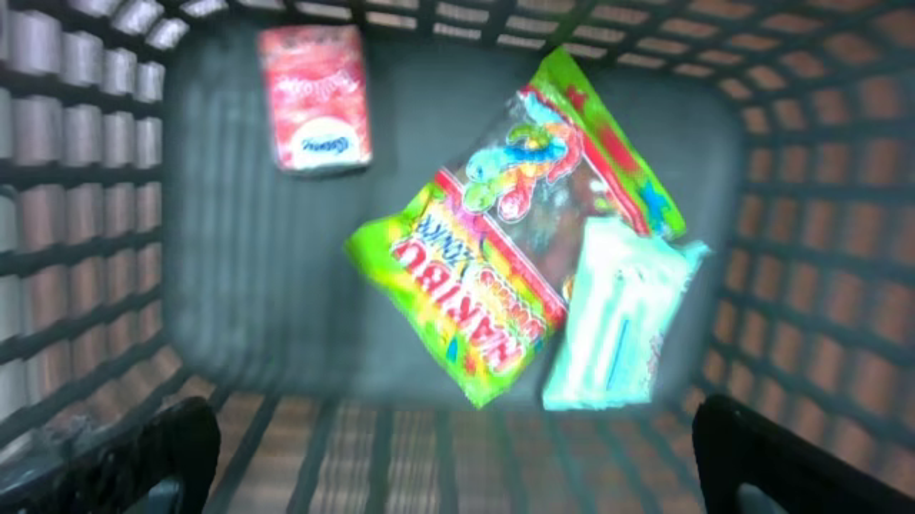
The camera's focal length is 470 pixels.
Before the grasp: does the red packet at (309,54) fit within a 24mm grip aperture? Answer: No
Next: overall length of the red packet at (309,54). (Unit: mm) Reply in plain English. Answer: In the real world, the longest dimension of the red packet at (309,54) is about 76mm.
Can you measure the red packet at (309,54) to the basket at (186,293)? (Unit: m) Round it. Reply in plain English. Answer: In the real scene, the red packet at (309,54) and the basket at (186,293) are separated by 0.16m, point to point.
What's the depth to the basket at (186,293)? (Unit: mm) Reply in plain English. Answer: Seen from the camera, the basket at (186,293) lies at a depth of 288mm.
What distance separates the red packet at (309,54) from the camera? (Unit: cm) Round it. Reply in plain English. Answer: The estimated depth of the red packet at (309,54) from the camera is 25cm.
